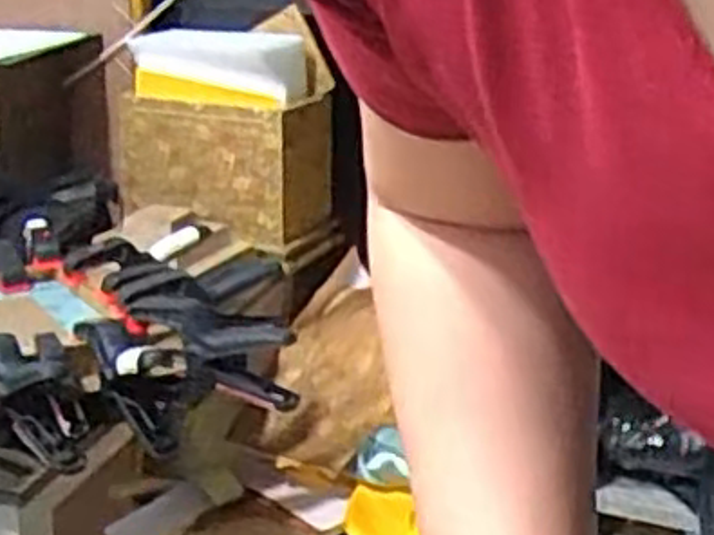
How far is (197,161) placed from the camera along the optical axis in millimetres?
1344

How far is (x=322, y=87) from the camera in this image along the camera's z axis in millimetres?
1349

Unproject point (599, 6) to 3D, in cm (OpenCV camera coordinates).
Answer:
(5.1, -5.5, 23.3)

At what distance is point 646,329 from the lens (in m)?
0.281

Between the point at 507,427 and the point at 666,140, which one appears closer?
the point at 666,140

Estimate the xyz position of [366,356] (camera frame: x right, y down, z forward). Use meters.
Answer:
(0.010, 0.104, 1.297)

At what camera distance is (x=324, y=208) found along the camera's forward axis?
143.7 centimetres

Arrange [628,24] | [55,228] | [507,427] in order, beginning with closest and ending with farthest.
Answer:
[628,24]
[507,427]
[55,228]

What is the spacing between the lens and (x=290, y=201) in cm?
132.5

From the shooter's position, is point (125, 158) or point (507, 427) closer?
point (507, 427)

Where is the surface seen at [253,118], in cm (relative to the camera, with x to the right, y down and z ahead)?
(-12.0, -17.4, 128.7)

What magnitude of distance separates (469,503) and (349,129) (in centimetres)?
107.9

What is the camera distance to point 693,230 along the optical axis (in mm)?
239

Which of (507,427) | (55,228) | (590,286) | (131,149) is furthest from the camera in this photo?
(131,149)

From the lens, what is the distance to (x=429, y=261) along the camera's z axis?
496 millimetres

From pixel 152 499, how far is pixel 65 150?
0.476 meters

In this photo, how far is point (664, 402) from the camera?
0.973 feet

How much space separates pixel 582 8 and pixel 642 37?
0.053ft

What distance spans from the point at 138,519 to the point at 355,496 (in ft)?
0.864

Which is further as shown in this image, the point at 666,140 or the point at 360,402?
the point at 360,402

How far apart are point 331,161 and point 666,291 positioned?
3.949 feet

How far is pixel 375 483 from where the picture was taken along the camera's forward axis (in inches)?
47.64

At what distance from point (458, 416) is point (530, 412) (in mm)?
31
